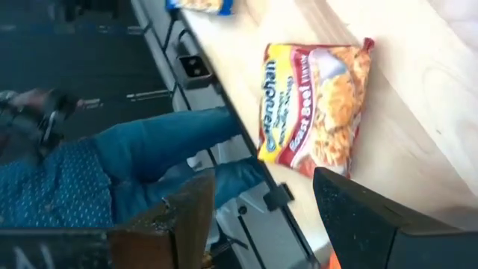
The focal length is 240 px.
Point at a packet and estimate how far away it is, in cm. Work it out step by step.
Location: (316, 74)
Endpoints: (297, 169), (320, 45)
Size in pixels = √((320 - 297)² + (169 - 45)²) = 126 px
Real size ≈ 11.0 cm
Distance from the camera = focal length · real size / size in pixels = 240 · 11.0 / 126 = 21.0 cm
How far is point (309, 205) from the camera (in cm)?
29.3
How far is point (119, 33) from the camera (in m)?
2.479
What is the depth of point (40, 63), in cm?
203.9
